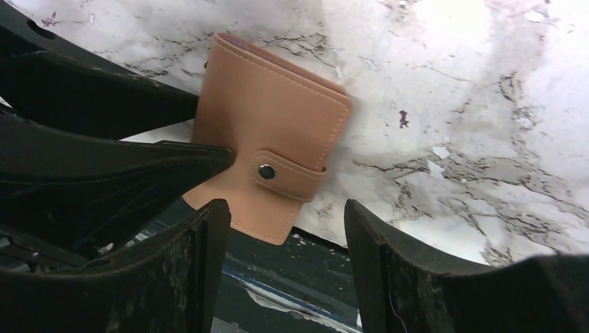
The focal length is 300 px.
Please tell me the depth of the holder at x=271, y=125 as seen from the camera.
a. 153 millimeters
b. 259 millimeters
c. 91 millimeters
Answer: a
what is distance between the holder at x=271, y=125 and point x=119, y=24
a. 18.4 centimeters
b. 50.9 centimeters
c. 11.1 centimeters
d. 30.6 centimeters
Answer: c
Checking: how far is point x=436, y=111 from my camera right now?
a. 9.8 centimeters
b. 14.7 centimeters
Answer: b
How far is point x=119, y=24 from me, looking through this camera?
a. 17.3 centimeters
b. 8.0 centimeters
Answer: a
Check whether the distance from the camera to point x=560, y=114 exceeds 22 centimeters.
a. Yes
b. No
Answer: b
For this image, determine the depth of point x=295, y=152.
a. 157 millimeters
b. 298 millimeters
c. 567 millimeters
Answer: a
